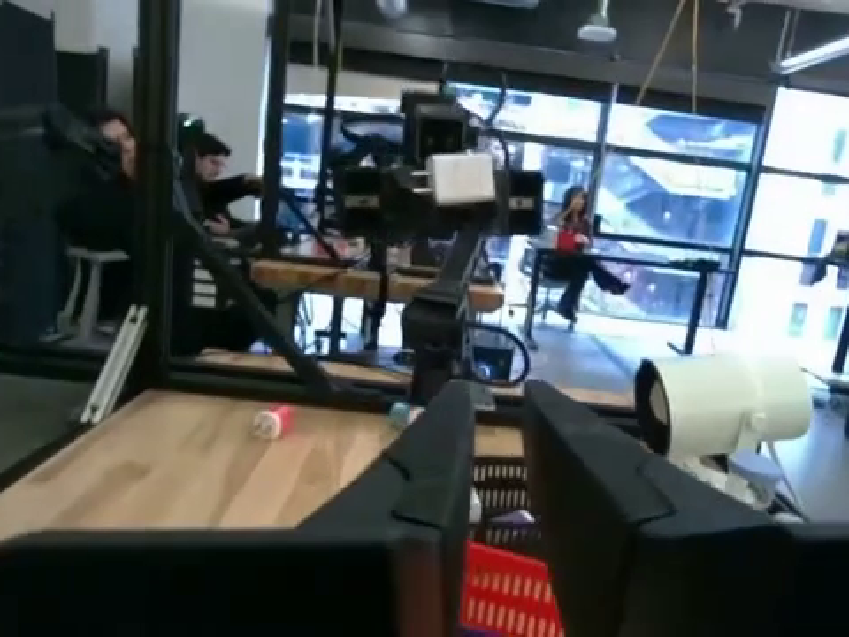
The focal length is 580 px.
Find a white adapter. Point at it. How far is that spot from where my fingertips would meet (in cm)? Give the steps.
Where the fingertips would meet: at (508, 411), depth ~ 10.9 cm
White adapter: at (462, 170), depth ~ 44.0 cm
Ahead = object depth - fingertip depth = 44.0 - 10.9 = 33.1 cm
Right of the fingertips ~ -0.3 cm
Down from the fingertips ~ -12.7 cm
Total distance = sqrt(ahead**2 + right**2 + down**2) = sqrt(33.1**2 + (-0.3)**2 + (-12.7)**2) = 35.5 cm
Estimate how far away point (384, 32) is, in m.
4.08
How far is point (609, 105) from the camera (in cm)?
423.9
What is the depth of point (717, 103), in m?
4.26
